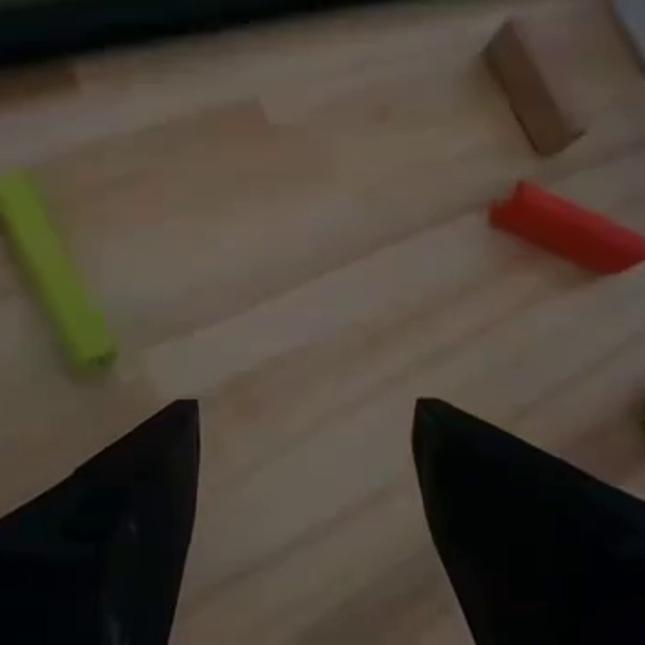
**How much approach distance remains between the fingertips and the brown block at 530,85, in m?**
0.246 meters

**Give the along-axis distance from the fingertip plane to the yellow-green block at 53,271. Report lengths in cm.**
9.6 centimeters

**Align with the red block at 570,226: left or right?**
Right

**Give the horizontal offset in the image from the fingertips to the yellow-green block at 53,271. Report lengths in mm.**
79 millimeters to the left

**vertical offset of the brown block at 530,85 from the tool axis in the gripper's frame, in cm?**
7.0 centimeters up

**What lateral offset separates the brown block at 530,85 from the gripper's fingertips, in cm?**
14.0 centimeters to the right

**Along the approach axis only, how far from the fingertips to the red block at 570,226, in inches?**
7.3 inches

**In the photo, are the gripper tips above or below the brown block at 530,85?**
Below

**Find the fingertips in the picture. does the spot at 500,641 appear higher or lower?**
Lower

